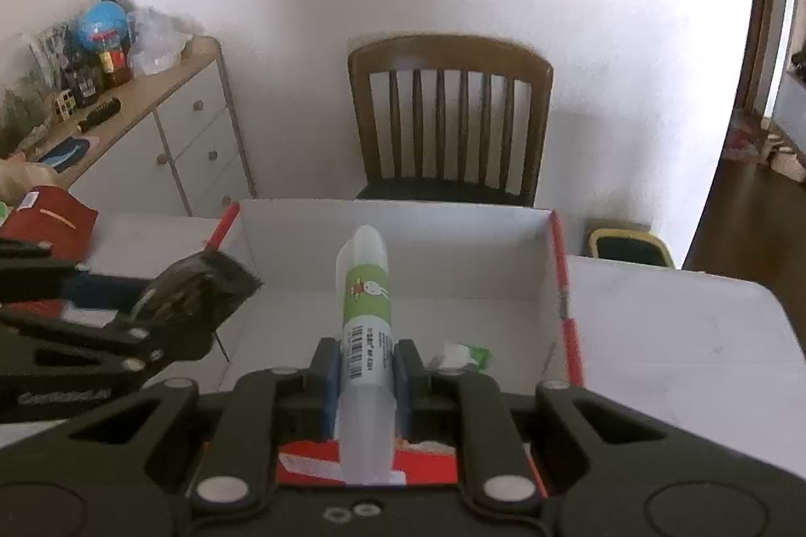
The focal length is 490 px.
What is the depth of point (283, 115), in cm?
120.1
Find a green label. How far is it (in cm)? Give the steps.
Position in the image: (365, 295)
Opposite edges: (344, 293), (388, 293)
Apparent size = 388 - 344 = 44 px
Actual size ≈ 1.3 cm
Distance = focal length · actual size / apparent size = 490 · 1.3 / 44 = 14.5 cm
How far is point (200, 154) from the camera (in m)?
1.064
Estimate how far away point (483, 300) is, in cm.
44.0
